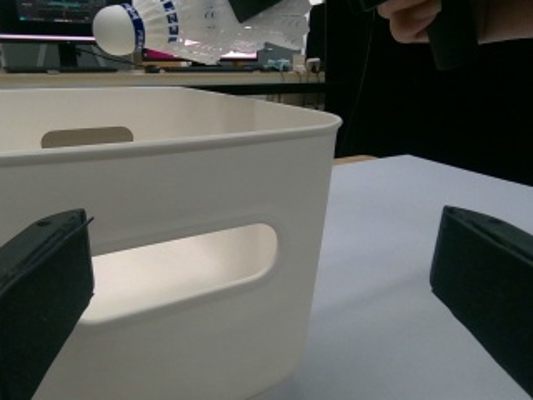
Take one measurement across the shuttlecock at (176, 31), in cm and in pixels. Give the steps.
Real span ≈ 12.7 cm
Opposite edges: (94, 31), (307, 31)
Span in the image = 307 − 94 = 213 px
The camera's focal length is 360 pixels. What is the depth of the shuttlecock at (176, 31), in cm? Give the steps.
Distance = focal length × real span / span in the image = 360 × 12.7 / 213 = 21.5 cm
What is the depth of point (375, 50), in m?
1.416
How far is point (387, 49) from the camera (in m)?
1.384
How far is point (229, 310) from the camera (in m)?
0.157
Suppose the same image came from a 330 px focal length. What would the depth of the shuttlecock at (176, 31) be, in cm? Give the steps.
Distance = focal length × real span / span in the image = 330 × 12.7 / 213 = 19.7 cm
